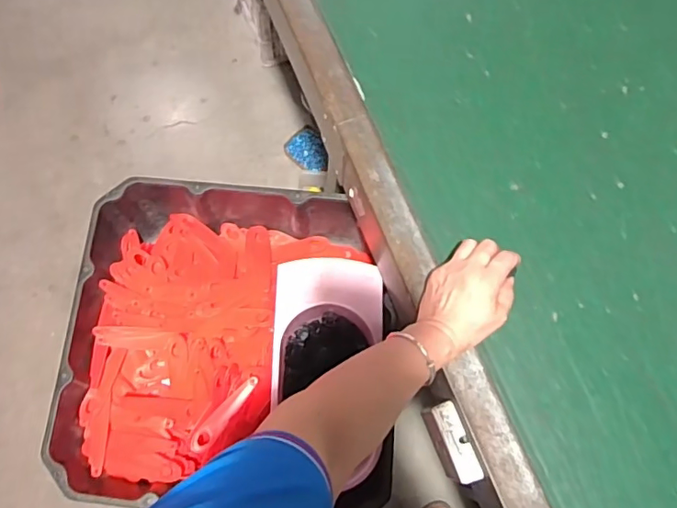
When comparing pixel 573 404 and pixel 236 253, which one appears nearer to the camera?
pixel 573 404

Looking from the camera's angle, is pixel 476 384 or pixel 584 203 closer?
pixel 476 384

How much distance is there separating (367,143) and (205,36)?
1.22 meters

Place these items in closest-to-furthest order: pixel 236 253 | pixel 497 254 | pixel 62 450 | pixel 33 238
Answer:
1. pixel 497 254
2. pixel 62 450
3. pixel 236 253
4. pixel 33 238

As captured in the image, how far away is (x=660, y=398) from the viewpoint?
621 millimetres

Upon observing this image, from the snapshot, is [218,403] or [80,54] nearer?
[218,403]

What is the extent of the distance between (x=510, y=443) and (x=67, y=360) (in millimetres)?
562

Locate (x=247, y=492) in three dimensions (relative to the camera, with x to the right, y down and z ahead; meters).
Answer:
(-0.051, 0.133, 0.290)

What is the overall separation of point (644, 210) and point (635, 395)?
228 mm

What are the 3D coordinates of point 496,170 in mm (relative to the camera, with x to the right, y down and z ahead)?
(195, -103, 689)

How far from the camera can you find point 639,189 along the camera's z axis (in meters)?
0.70

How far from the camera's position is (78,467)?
67.8cm

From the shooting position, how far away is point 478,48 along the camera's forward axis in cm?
74.0

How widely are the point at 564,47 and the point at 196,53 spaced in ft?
4.02

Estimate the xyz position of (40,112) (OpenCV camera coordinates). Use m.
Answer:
(-0.852, -0.404, 1.487)

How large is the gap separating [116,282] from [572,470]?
0.63 metres

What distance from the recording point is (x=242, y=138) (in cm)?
158.2

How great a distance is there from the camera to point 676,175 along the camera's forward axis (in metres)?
0.71

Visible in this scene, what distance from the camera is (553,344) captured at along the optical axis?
0.63 metres

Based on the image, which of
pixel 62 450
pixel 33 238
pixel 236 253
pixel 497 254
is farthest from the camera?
pixel 33 238

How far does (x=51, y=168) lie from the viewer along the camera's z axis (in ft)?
4.79

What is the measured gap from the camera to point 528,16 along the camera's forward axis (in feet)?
2.49

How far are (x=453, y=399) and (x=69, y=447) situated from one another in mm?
502
